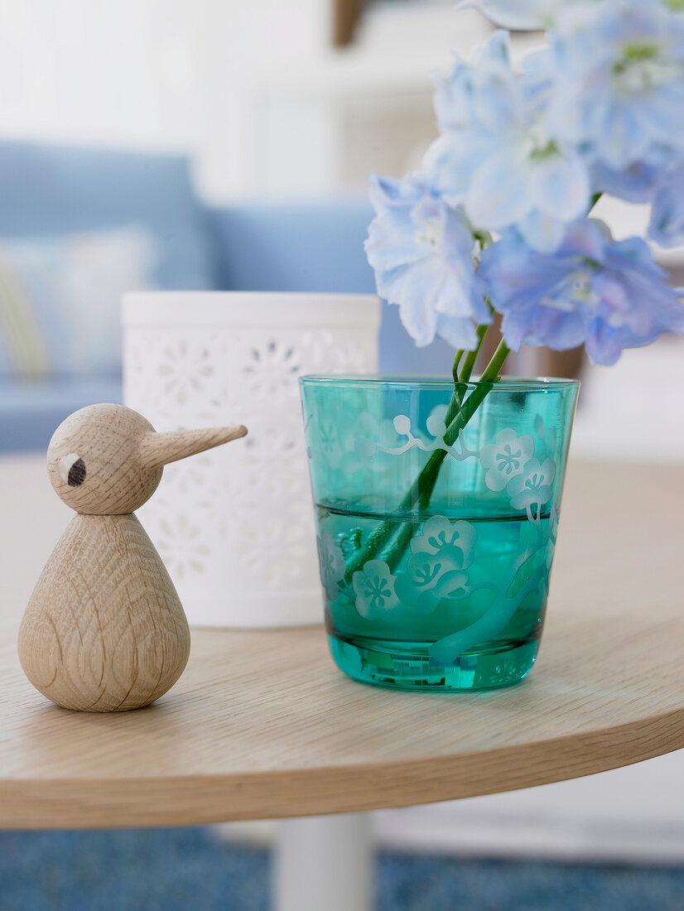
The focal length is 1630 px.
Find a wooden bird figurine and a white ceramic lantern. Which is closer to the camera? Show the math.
Wooden bird figurine: at (109, 568), depth ≈ 48.3 cm
White ceramic lantern: at (252, 477), depth ≈ 59.8 cm
Depths: 48.3 < 59.8
Answer: wooden bird figurine
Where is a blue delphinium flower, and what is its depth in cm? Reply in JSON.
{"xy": [505, 148], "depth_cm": 42.1}
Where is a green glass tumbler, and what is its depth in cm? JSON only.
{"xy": [437, 524], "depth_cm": 49.6}
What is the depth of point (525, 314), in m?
0.43
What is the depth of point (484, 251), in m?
0.43
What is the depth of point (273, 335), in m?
0.59
